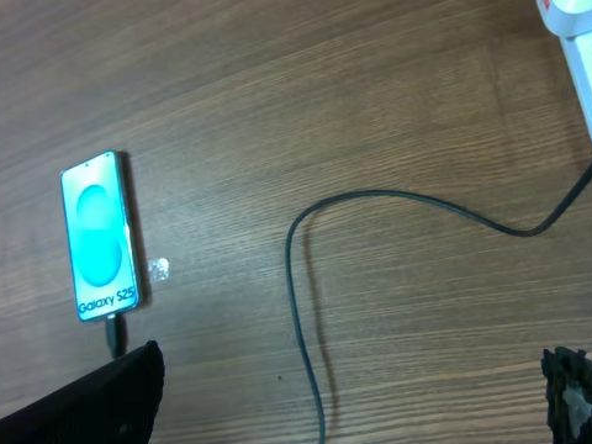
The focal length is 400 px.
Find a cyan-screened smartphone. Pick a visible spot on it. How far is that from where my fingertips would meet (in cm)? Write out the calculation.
Where the fingertips would meet: at (355, 368), depth ≈ 9.5 cm
Cyan-screened smartphone: at (106, 279), depth ≈ 34.6 cm
Forward = object depth - fingertip depth = 34.6 - 9.5 = 25.1 cm
Right of the fingertips ≈ -21.7 cm
Down from the fingertips ≈ 1.6 cm
Total distance = √(forward² + right² + down²) = √(25.1² + (-21.7)² + 1.6²) = 33.2 cm
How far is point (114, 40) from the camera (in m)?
0.393
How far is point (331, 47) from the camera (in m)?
0.326
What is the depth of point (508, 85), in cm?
28.3
